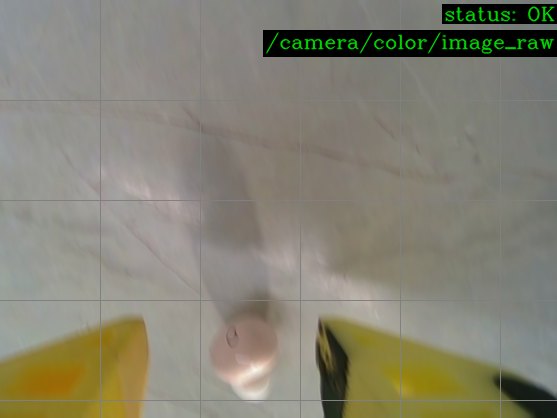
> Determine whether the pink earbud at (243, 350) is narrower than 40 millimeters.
yes
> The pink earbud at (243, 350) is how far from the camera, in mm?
115
